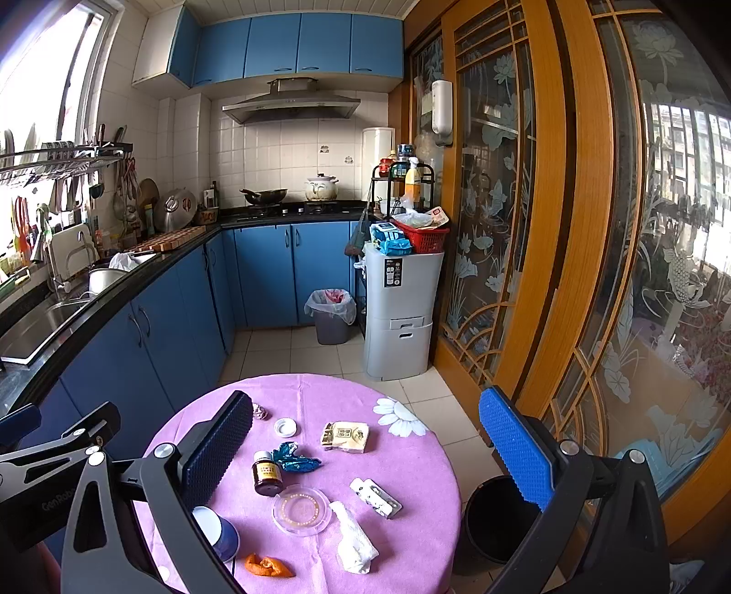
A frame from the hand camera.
(1) Is the distance from the camera to the table at (411, 462) smaller than the distance from the camera to the spot at (492, 139)? True or false?
Solution: True.
(2) Between the spot at (384, 73) and the table at (411, 462), what's the distance?
Solution: 82.5 inches.
(3) Give me the depth of the spot at (376, 267).
Solution: 47.7 inches.
(4) Which is the more distant of the spot at (368, 517) and the spot at (465, 263)?
Solution: The spot at (465, 263).
(5) Can you tell how far the spot at (506, 306) is from the camera?
Solution: 36.8 inches.
